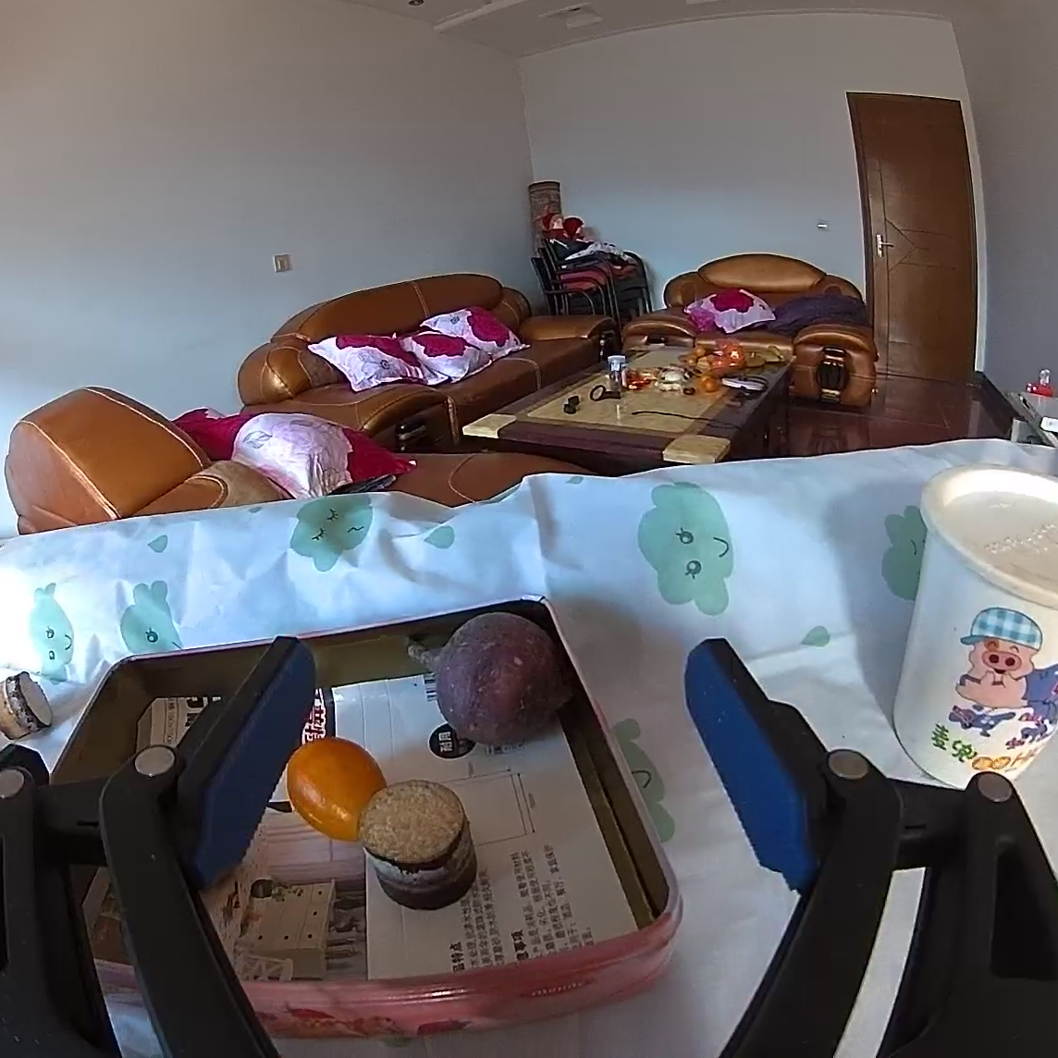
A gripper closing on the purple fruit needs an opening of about 48 mm.
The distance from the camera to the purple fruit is 190 mm.
